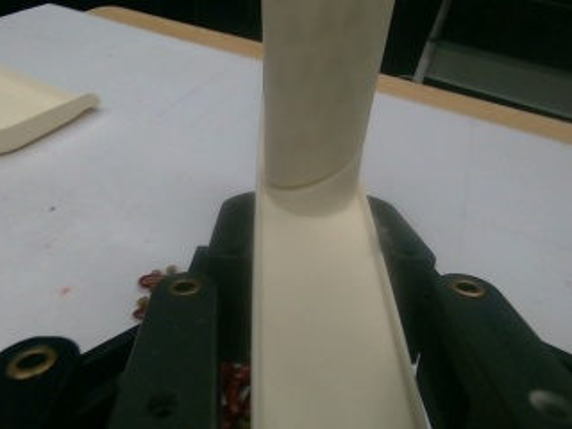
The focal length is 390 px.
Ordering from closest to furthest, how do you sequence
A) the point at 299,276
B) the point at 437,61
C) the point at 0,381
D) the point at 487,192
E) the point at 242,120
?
the point at 0,381, the point at 299,276, the point at 487,192, the point at 242,120, the point at 437,61

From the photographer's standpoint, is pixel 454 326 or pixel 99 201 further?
pixel 99 201

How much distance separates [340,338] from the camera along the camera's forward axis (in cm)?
7.3

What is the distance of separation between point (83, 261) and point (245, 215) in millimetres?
140

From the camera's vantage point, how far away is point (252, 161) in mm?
278

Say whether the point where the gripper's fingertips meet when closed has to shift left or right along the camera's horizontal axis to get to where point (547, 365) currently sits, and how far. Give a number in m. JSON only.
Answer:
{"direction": "right", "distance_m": 0.031}

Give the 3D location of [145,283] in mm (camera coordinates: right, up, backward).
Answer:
(-69, -34, -190)

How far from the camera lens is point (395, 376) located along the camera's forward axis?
0.068 m

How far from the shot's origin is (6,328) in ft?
0.544

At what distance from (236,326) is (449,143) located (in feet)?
0.986

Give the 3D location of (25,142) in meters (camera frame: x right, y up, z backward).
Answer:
(-0.178, 0.049, -0.258)

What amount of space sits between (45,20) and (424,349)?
52.5cm

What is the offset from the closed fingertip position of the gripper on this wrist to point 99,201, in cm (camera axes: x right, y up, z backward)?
(-11.8, 1.5, -11.8)

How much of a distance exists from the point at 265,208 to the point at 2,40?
0.437 metres

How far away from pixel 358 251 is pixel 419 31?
165.4cm

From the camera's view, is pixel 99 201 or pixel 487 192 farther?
pixel 487 192

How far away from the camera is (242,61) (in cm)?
40.5

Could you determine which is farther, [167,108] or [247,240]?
[167,108]

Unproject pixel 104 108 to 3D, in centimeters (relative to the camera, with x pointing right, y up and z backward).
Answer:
(-14.7, 8.6, -30.9)

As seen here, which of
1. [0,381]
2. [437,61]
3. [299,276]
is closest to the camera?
[0,381]

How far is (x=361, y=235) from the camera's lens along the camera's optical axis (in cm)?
9.0

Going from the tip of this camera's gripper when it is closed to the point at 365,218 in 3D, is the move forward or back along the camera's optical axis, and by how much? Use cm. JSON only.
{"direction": "back", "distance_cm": 1.9}

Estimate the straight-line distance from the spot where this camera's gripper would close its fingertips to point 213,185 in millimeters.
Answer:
153

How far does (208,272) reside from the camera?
80 millimetres

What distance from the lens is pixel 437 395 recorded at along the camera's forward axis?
69mm

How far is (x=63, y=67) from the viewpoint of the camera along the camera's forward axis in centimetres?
35.2

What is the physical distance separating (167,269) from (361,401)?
0.499 feet
